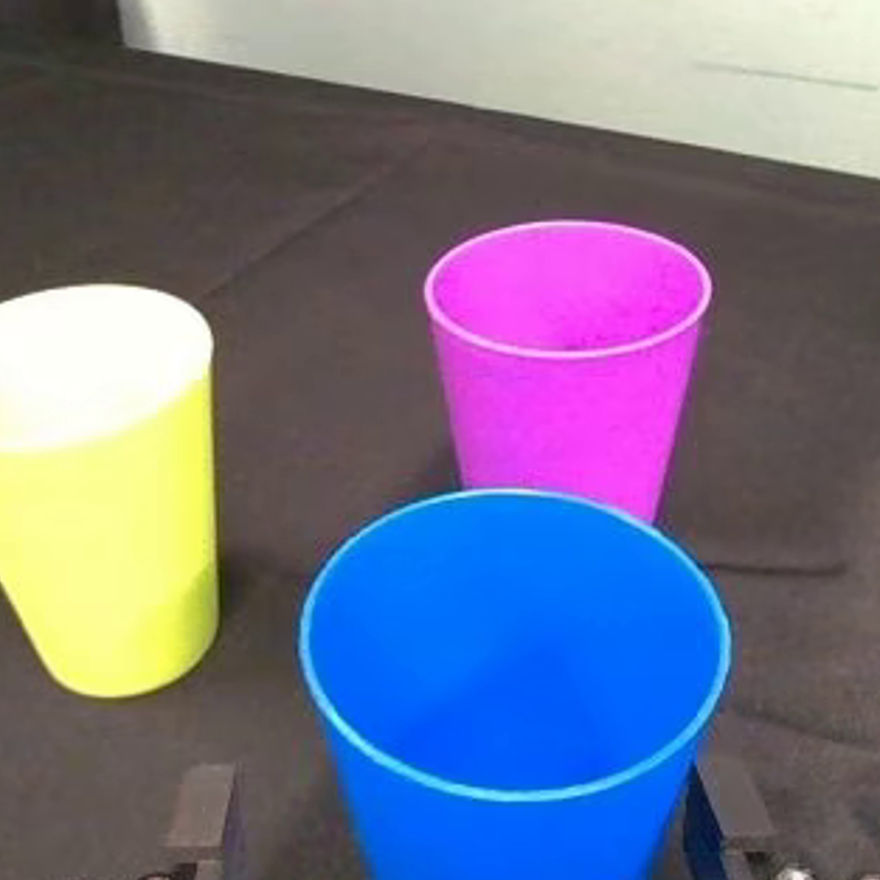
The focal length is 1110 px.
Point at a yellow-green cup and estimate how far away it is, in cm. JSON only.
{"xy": [60, 409], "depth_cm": 26.6}
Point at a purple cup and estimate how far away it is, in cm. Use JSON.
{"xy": [566, 324], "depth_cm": 29.0}
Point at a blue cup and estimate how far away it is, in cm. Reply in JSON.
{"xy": [515, 650], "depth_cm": 20.5}
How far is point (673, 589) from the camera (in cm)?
17.4
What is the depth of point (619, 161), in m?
0.513
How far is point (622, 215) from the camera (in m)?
0.469
